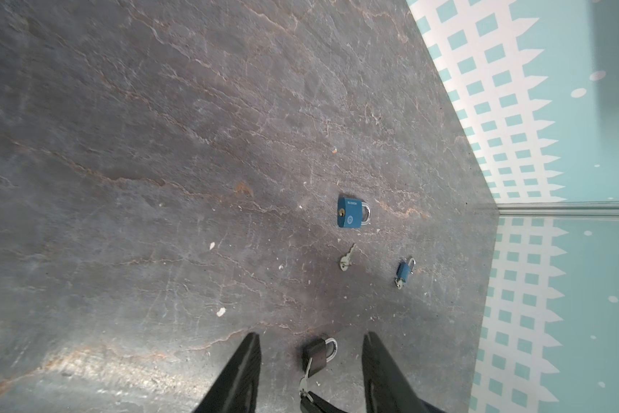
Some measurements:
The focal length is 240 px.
- If someone crossed the small blue padlock seen at (x=405, y=270) over to the gripper's opposite side, would it move right or left as seen by the camera?
(A) left (B) right
- (A) left
- Quick one, camera's view: which side of the small blue padlock seen at (x=405, y=270) is farther from the gripper, left or right?
(A) left (B) right
- (B) right
